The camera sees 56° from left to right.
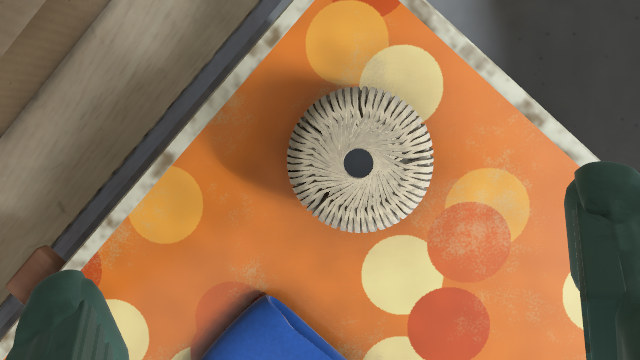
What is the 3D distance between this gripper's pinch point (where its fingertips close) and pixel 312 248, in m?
0.233

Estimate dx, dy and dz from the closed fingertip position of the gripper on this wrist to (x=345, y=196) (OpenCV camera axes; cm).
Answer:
(1.0, -1.3, 15.5)

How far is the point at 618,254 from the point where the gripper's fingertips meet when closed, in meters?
0.060

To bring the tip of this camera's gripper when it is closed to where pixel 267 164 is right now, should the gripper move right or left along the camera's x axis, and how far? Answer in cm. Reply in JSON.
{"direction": "left", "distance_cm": 3.4}

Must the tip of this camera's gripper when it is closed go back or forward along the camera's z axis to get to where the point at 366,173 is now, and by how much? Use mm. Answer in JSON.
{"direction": "forward", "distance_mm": 153}

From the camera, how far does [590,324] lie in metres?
0.092

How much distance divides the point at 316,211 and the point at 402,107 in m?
0.065

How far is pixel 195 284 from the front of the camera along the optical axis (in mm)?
377

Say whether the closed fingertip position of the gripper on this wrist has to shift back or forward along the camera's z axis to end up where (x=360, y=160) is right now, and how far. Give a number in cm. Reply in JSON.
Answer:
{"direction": "forward", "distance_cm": 15.3}

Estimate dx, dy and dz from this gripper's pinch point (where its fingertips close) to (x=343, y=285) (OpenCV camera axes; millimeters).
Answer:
(12, 44, 233)

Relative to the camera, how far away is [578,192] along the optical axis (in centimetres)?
11.5

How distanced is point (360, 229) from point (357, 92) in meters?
0.067

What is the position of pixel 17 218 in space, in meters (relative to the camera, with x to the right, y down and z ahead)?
(-0.244, 0.031, 0.482)

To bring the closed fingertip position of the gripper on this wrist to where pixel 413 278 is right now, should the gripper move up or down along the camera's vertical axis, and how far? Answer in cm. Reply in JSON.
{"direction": "down", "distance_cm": 3.9}

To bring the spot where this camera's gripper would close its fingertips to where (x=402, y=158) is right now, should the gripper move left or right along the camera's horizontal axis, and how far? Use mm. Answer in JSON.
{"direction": "right", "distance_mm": 37}

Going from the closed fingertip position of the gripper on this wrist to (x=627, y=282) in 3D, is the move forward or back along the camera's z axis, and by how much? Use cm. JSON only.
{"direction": "back", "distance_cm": 4.3}

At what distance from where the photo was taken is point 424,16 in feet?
1.131

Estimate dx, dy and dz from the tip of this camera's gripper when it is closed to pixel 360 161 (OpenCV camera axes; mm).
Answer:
(17, -30, 153)

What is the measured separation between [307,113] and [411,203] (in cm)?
6.7

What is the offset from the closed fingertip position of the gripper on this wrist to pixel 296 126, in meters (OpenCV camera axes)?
(-0.014, -0.047, 0.164)
